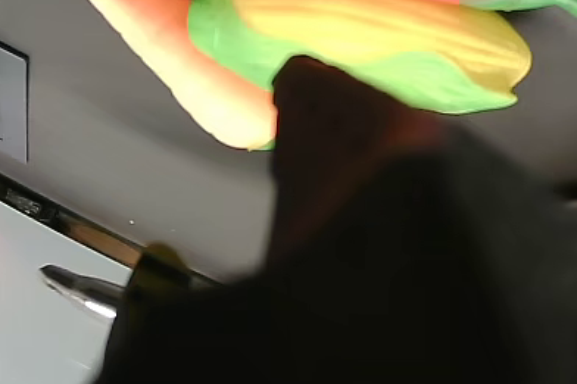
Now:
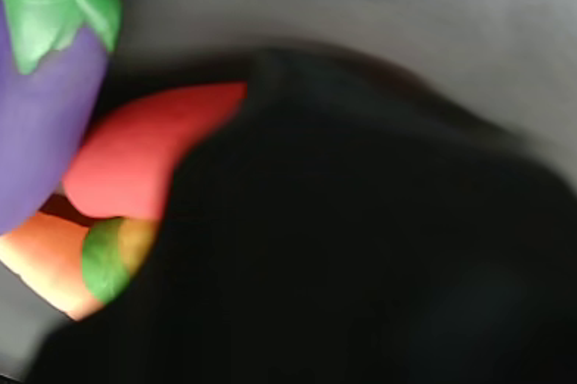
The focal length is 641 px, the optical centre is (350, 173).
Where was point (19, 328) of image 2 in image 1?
[87, 135]
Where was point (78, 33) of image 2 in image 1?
out of view
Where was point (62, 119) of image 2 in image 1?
out of view
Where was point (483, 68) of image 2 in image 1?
out of view
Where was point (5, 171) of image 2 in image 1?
out of view
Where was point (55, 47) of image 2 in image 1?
out of view
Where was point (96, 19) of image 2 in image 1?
out of view
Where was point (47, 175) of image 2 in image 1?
out of view
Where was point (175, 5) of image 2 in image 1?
out of view
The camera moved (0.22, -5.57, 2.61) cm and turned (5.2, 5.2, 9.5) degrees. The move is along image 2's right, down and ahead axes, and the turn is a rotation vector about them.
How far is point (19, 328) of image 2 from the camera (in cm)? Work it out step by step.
Match in image 1: (87, 135)
Lens distortion: too large to triangulate
Depth by eye: about 33.8 cm
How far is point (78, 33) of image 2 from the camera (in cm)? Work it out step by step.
Match in image 1: out of view, so can't triangulate
Depth by eye: about 11.9 cm
